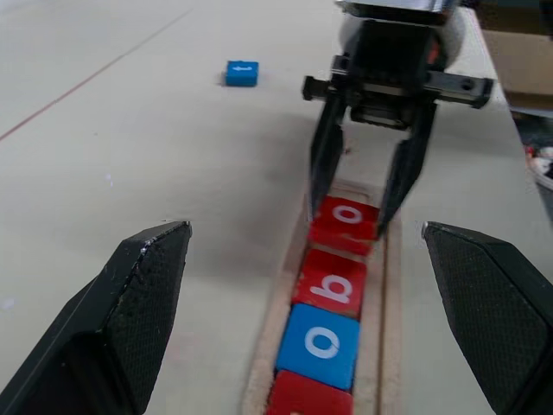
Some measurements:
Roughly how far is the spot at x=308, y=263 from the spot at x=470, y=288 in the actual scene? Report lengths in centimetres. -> Just about 10 centimetres.
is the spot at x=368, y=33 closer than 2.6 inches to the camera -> No
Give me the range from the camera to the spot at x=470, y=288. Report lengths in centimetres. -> Estimated at 8 centimetres.
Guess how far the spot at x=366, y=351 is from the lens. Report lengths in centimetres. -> Its depth is about 15 centimetres.
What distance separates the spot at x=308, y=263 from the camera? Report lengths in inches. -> The spot at x=308, y=263 sits about 7 inches away.
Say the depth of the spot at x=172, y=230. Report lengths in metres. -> About 0.09 metres.
